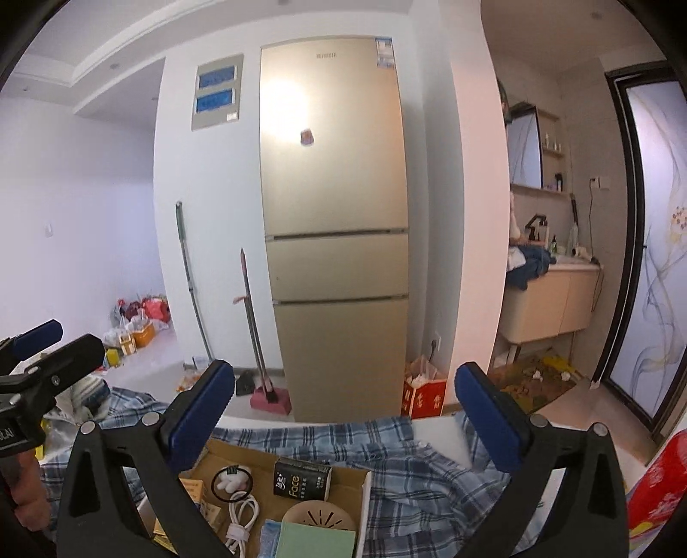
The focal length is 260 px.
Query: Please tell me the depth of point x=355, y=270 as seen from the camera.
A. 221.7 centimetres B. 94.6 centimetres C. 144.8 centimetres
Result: B
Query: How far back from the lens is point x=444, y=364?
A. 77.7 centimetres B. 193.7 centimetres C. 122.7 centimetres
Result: C
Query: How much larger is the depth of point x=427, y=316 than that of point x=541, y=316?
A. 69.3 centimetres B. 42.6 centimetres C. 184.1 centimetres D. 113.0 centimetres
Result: B
